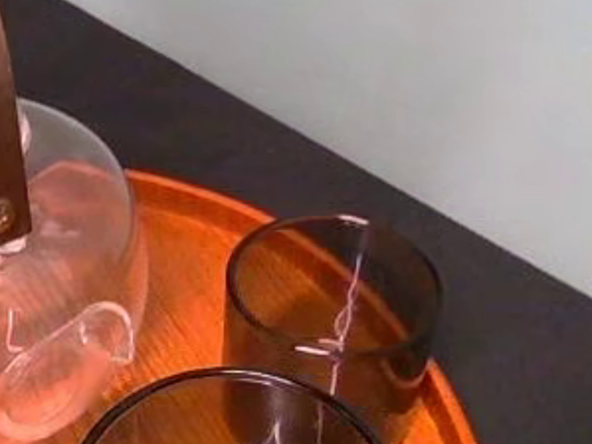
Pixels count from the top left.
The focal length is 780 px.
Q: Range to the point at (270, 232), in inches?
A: Roughly 10.4 inches from the viewpoint.
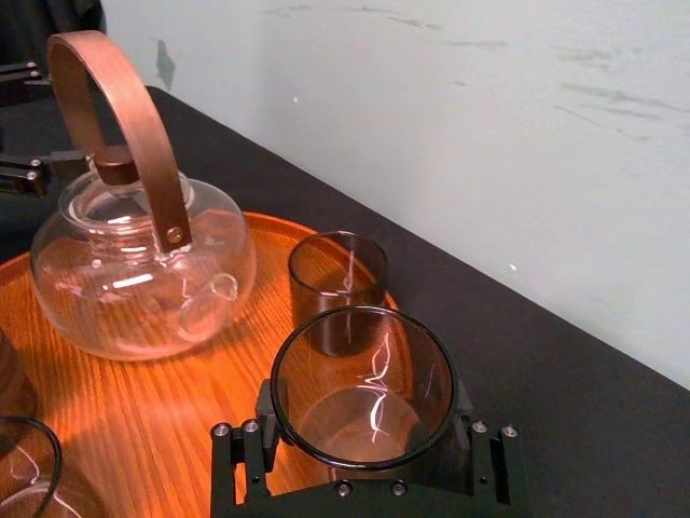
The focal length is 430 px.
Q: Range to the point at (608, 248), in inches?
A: Roughly 12.2 inches from the viewpoint.
